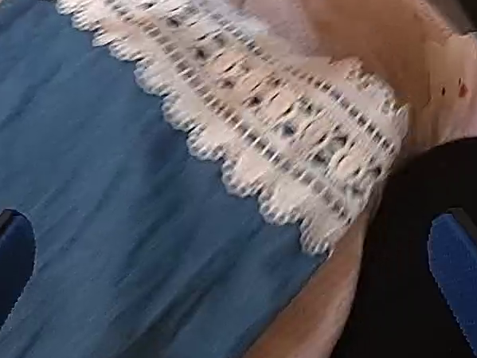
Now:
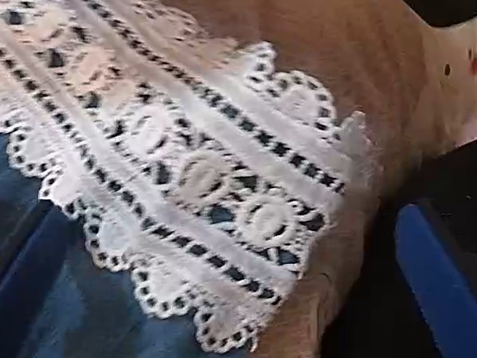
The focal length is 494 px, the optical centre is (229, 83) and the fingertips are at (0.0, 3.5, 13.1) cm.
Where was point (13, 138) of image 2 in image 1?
[165, 100]
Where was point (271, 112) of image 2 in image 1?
[351, 101]
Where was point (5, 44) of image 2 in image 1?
[166, 34]
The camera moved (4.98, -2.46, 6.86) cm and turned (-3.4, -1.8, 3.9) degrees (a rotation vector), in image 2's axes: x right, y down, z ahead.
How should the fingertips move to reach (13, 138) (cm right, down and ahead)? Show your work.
Same point in image 1: (165, 100)
Lens distortion: too large to triangulate
Depth by eye: about 14.9 cm
Right of the camera: about -7.0 cm
Down from the camera: about 1.8 cm
Offset = (right, down, depth) - fingertips = (-7.0, 1.8, 14.9) - (0.0, 3.5, 13.1) = (-7.0, -1.7, 1.8) cm
If I closed now, would that point be between the fingertips? no
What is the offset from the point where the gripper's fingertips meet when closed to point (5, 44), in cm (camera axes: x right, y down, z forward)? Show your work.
Same point in image 1: (166, 34)
Lens distortion: too large to triangulate
Depth by eye: about 16.4 cm
Right of the camera: about -8.0 cm
Down from the camera: about -1.4 cm
Offset = (right, down, depth) - fingertips = (-8.0, -1.4, 16.4) - (0.0, 3.5, 13.1) = (-8.0, -4.9, 3.3) cm
If I closed now, would that point be between the fingertips? no
